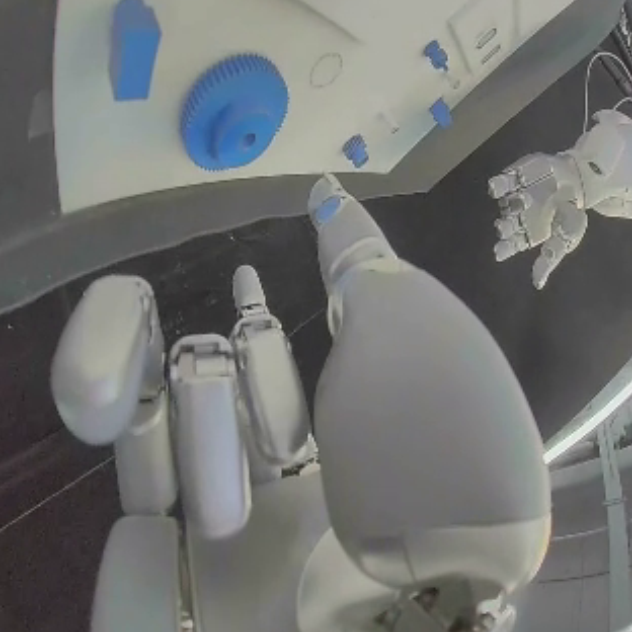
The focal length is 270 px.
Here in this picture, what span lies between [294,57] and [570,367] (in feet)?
4.621

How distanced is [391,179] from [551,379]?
3.665ft

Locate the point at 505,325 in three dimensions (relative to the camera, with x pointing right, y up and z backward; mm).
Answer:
(782, -32, -970)

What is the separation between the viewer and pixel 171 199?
17.5 cm

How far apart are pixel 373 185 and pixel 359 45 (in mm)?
305

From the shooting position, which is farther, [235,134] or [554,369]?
[554,369]

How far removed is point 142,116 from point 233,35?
53 millimetres

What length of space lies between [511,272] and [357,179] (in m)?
0.907

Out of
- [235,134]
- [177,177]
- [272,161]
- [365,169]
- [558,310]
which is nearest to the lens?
[235,134]

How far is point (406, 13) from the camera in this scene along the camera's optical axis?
5.02 inches

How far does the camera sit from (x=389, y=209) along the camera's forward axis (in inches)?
39.92

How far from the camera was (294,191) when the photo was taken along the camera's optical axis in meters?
0.287

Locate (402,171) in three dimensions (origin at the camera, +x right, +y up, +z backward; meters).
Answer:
(0.154, 0.209, -0.451)

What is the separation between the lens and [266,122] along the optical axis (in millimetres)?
131

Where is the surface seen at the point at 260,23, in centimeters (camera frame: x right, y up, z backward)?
(-2.7, 10.9, -9.8)

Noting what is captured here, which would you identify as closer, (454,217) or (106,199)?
(106,199)

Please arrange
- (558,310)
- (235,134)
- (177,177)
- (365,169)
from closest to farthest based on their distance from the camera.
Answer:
(235,134)
(177,177)
(365,169)
(558,310)

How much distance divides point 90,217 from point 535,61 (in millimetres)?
572

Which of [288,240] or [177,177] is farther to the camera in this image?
[288,240]

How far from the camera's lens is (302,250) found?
3.244ft

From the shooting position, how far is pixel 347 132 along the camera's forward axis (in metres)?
0.236

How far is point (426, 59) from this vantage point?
0.609 ft

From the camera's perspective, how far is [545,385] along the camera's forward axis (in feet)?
3.119
